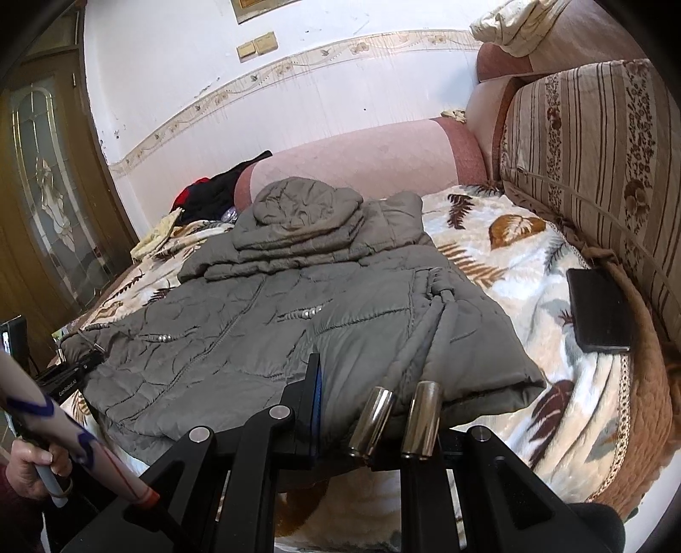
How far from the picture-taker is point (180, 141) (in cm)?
93.7

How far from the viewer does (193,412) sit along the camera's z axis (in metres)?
0.18

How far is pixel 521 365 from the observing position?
0.286ft

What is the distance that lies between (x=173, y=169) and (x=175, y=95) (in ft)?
1.30

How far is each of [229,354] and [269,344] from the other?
0.05 metres

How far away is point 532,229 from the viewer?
37.7 centimetres

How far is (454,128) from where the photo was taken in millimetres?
629

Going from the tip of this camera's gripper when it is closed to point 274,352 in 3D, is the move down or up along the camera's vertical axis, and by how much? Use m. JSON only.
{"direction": "down", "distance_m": 0.027}

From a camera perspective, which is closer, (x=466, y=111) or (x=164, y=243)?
(x=466, y=111)

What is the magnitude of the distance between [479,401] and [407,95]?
1.05m

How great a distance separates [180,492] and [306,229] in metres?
0.40

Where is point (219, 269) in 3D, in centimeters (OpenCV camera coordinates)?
(-22.3, -4.4, 46.3)

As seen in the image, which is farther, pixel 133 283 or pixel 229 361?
pixel 133 283

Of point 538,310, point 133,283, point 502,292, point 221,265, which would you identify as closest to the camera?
point 538,310

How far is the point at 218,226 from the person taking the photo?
83.3 centimetres

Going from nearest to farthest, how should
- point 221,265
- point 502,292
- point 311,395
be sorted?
point 311,395 < point 502,292 < point 221,265

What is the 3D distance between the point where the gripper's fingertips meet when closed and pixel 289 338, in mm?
164

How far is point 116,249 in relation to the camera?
1089 millimetres

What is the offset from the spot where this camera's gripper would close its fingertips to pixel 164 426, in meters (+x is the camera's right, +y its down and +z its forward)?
(-0.152, 0.080, 0.041)

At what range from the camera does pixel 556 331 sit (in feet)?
0.65

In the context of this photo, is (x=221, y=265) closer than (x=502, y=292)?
No

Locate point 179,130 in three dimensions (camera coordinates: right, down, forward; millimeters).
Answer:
(-747, -775, 905)

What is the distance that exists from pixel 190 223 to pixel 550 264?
1.07m

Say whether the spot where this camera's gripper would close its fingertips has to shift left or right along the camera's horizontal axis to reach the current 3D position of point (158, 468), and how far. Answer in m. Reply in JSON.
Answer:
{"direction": "left", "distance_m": 0.049}

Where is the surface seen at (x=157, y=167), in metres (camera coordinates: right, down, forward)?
(-0.944, -0.663, 1.023)

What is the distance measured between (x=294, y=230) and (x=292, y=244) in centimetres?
2.3

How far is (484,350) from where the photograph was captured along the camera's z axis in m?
0.10
